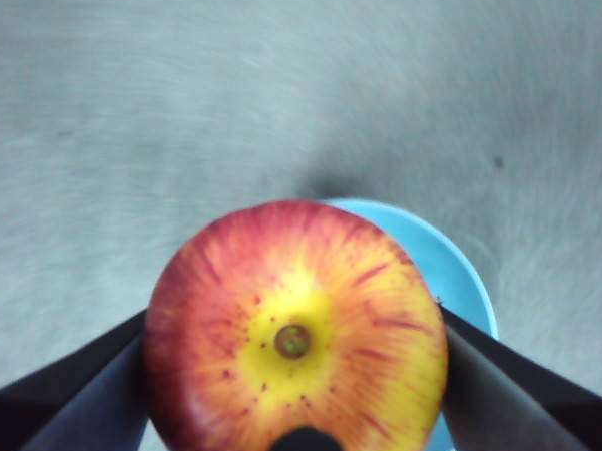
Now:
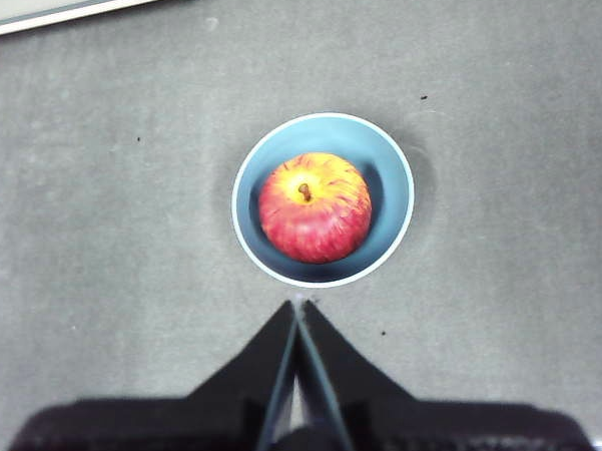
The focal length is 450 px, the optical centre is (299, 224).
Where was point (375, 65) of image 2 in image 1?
[438, 93]
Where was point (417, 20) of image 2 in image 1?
[511, 33]
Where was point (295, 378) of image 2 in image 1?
on the gripper
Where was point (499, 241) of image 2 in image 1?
hidden
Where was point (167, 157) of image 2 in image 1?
[108, 178]
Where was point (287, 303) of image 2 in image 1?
on the gripper
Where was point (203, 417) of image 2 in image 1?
on the gripper
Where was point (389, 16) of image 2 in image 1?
[471, 16]
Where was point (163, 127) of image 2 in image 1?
[105, 127]
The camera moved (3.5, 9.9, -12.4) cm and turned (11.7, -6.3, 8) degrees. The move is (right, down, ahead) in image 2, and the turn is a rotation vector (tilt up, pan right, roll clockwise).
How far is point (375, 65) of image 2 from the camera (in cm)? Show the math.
Same point in image 1: (438, 93)
Lens distortion: small
Corrected for the turn = (438, 93) rotated by (-11.7, 6.3, -8) degrees = (474, 164)
Disparity in x = 474 − 375 = 99 px
Pixels from centre = 474 − 299 = 175 px
Depth = (focal length × move right − pixels from centre × move ahead) / disparity = (450 × 3.5 − 175 × (-12.4)) / 99 = (1575 − (-2170)) / 99 = 3745 / 99 = 37.8 cm
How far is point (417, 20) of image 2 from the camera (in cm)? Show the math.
Same point in image 1: (511, 33)
Lens distortion: small
Corrected for the turn = (511, 33) rotated by (-11.7, 6.3, -8) degrees = (535, 97)
Disparity in x = 535 − 417 = 118 px
Pixels from centre = 535 − 299 = 236 px
Depth = (focal length × move right − pixels from centre × move ahead) / disparity = (450 × 3.5 − 236 × (-12.4)) / 118 = (1575 − (-2926.4)) / 118 = 4501.4 / 118 = 38.1 cm
